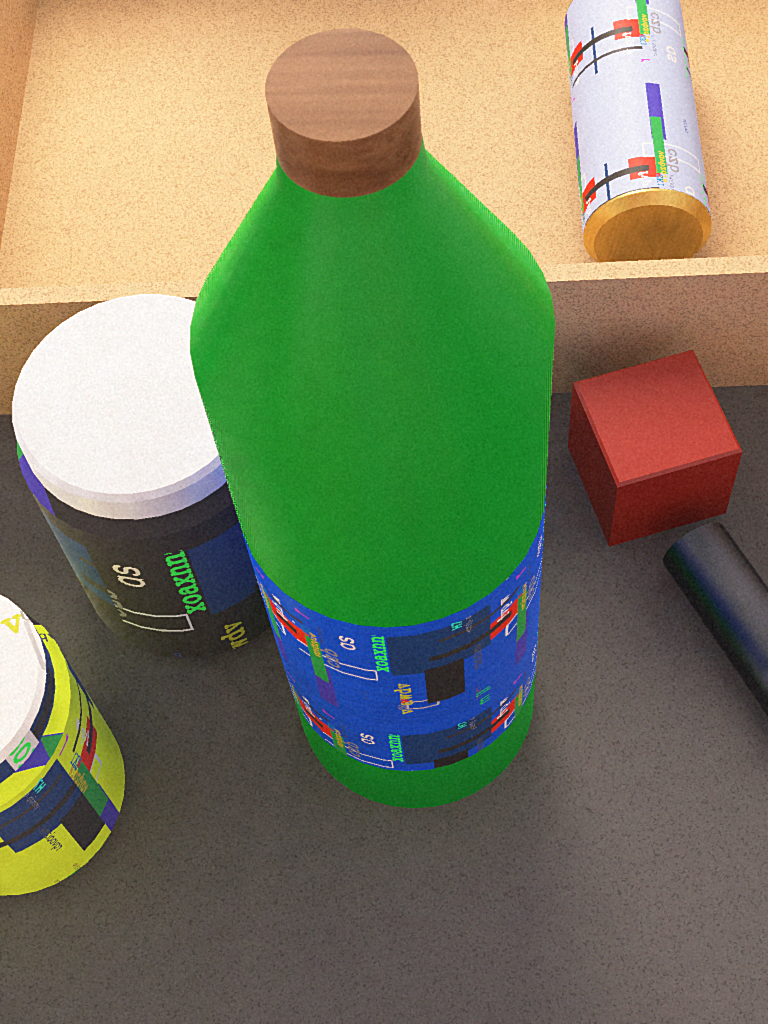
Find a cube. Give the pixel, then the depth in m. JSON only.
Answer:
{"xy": [652, 447], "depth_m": 0.551}

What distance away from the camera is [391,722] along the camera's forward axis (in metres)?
0.467

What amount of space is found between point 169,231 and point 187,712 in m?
0.232

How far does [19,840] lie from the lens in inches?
19.15

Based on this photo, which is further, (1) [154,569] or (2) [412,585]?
(1) [154,569]

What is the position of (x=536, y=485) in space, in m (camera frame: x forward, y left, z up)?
(0.390, -0.040, 0.007)

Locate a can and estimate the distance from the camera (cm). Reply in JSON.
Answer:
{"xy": [635, 131], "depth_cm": 61.7}

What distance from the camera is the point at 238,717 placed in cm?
56.2

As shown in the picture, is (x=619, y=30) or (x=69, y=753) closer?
(x=69, y=753)

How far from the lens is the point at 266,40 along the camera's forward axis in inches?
28.79

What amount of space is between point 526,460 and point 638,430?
0.198 m

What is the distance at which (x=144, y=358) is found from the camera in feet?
1.627

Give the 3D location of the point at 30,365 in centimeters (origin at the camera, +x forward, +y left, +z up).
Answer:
(49.8, 11.7, 4.9)

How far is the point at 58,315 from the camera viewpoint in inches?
22.68

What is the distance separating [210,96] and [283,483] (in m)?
0.418

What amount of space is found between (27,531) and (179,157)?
0.201 metres

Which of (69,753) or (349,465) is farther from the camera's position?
(69,753)

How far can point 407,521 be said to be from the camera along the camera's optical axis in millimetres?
355

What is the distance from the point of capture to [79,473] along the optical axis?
1.560ft
